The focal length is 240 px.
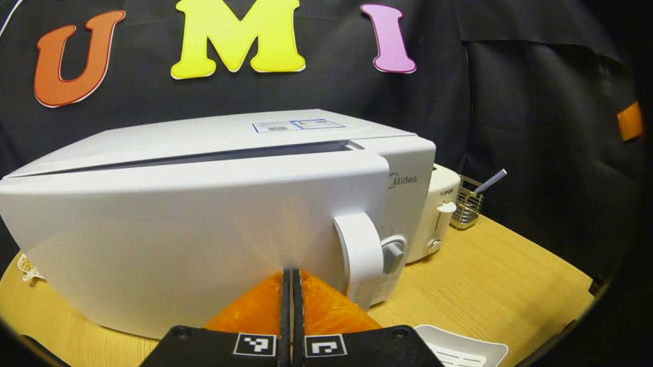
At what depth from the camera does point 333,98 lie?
2.086ft

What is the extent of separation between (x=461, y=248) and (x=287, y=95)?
0.580 metres

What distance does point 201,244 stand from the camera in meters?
0.111

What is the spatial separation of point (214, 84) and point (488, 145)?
958 mm

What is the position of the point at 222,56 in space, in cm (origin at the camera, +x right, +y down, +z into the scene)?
(-25.2, -36.0, 47.4)

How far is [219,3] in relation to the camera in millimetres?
405

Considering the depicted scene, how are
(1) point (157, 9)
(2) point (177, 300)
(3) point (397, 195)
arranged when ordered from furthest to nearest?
(1) point (157, 9), (3) point (397, 195), (2) point (177, 300)

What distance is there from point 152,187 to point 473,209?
0.532 m

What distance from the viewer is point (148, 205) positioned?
0.093 m

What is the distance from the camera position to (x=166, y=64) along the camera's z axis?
411 mm

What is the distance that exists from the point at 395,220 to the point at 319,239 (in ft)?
0.279

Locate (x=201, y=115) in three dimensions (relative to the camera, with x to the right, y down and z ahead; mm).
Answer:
(-304, -186, 502)

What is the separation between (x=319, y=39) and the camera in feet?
1.853

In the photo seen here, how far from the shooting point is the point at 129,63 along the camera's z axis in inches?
13.91

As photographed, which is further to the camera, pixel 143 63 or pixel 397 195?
pixel 143 63

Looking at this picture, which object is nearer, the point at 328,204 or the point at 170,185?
the point at 170,185

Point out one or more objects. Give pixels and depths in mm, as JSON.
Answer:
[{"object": "curved white handle", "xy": [360, 259], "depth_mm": 124}, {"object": "boxy white microwave oven", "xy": [197, 224], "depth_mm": 107}]

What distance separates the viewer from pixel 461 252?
1.250 feet
